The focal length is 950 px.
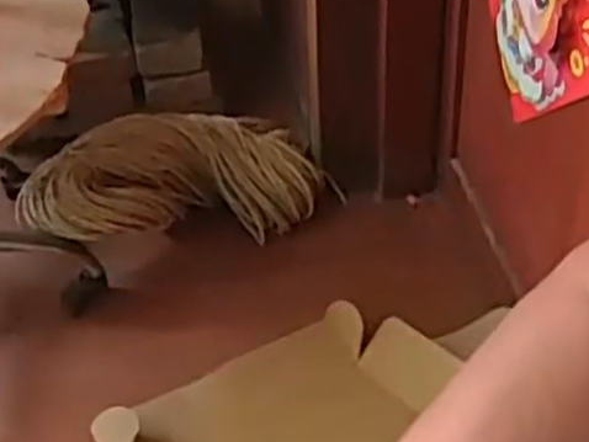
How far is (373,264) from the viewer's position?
124.9 cm

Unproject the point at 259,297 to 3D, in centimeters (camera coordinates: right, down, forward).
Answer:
(-4.6, 9.8, 122.7)

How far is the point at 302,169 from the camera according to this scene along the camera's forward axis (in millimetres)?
1310

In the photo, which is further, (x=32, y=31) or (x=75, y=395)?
(x=75, y=395)

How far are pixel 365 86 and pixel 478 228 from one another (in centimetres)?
23.3

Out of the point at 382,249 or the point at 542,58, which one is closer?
the point at 542,58

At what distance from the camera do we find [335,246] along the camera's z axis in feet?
4.207

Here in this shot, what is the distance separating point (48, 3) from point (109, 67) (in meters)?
0.381

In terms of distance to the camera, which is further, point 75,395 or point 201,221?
point 201,221

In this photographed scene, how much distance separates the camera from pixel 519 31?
3.165ft

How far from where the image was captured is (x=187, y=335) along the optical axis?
1195 mm

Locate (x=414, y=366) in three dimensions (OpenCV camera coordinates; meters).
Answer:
(0.128, 0.157, 1.059)

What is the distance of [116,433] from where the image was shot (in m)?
1.023

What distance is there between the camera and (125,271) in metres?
1.235

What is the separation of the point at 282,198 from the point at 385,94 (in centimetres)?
19.2

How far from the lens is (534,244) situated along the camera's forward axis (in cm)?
110.6

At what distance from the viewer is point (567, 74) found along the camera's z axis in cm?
86.6

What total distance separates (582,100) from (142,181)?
22.24 inches

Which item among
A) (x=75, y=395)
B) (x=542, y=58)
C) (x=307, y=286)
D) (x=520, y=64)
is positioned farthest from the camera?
(x=307, y=286)

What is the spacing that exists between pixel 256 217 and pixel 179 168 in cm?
12.5

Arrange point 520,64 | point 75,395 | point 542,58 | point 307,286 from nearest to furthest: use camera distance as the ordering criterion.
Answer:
point 542,58 < point 520,64 < point 75,395 < point 307,286

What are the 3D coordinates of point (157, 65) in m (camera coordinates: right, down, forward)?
(-0.208, -0.236, 1.418)

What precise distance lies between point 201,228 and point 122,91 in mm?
295
